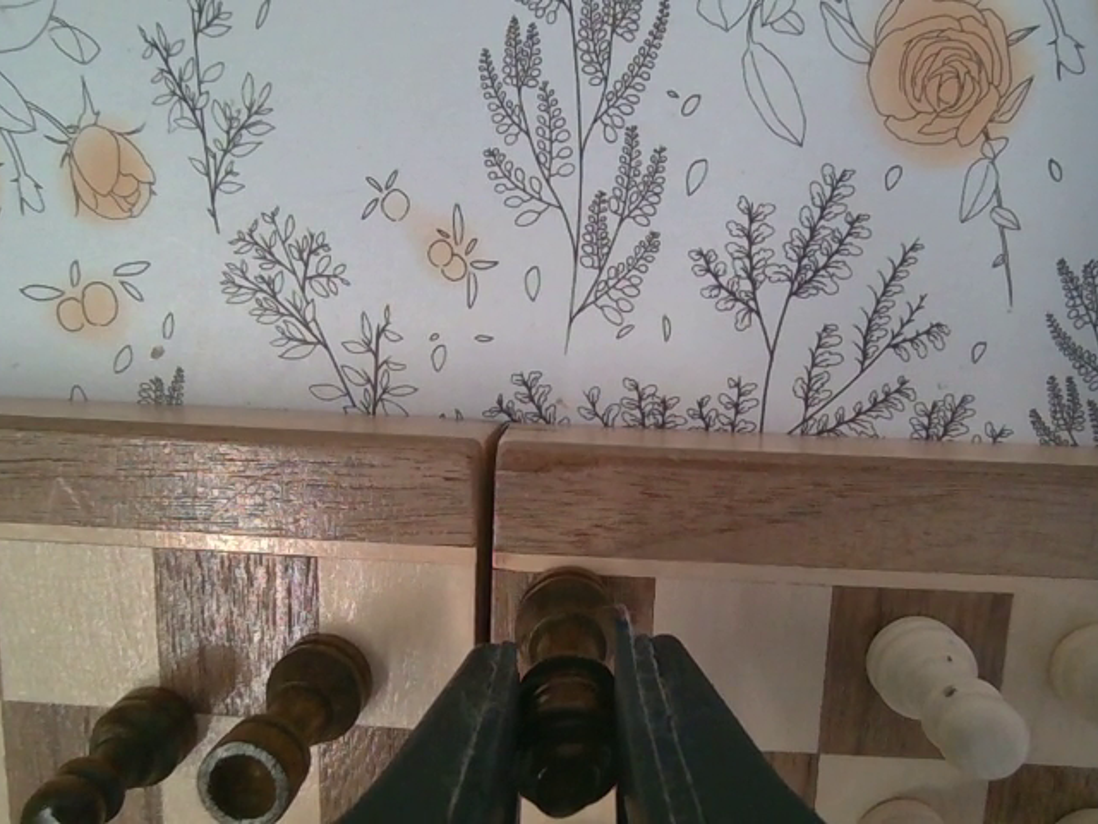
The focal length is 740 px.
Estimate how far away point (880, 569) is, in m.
0.123
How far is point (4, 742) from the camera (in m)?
0.135
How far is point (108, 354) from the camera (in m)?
0.150
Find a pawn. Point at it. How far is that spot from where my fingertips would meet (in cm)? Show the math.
Where the fingertips would meet: pixel (579, 680), depth ≈ 9.5 cm
Pawn: pixel (922, 665), depth ≈ 11.4 cm
Ahead = object depth - fingertip depth = 11.4 - 9.5 = 1.9 cm
Right of the fingertips ≈ 5.4 cm
Down from the fingertips ≈ 0.4 cm
Distance = √(ahead² + right² + down²) = √(1.9² + 5.4² + 0.4²) = 5.7 cm
